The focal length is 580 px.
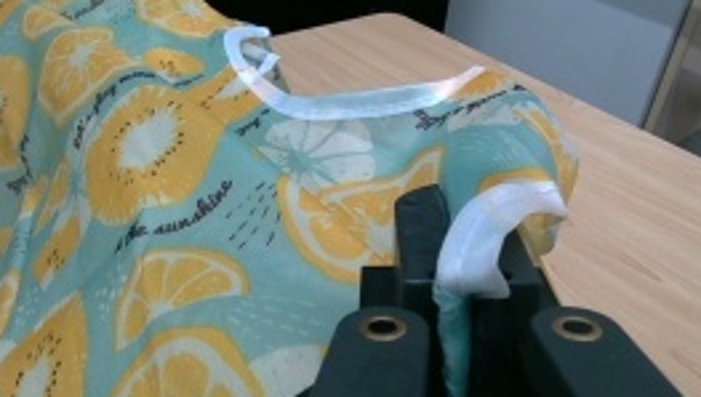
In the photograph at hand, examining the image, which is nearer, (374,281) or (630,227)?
(374,281)

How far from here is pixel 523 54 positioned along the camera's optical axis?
1654 millimetres

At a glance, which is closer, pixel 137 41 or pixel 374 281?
pixel 374 281

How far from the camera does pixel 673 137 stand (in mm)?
1606

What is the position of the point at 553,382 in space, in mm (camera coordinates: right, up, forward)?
(22, -20, 62)

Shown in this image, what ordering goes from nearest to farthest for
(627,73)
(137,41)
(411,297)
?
(411,297) → (137,41) → (627,73)

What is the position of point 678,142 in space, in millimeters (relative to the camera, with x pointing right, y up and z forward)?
(981, 167, 1659)

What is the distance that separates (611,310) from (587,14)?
132.8 cm

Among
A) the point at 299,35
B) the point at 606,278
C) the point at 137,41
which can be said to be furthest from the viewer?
the point at 299,35

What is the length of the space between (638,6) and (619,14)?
5.1cm

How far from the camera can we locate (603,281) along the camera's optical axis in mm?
376

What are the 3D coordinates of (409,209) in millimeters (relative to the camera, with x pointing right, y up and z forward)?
(11, -2, 107)

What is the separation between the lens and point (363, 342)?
0.224 feet

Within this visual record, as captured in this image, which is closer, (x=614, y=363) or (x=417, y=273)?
(x=614, y=363)

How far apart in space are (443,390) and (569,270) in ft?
1.093

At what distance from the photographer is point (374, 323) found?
0.072 metres

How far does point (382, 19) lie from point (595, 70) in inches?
39.09

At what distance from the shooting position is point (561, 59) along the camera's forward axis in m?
1.577

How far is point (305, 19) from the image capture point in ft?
4.972

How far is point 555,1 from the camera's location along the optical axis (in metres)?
1.522

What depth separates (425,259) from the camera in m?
0.085

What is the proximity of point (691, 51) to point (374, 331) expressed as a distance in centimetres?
154.7
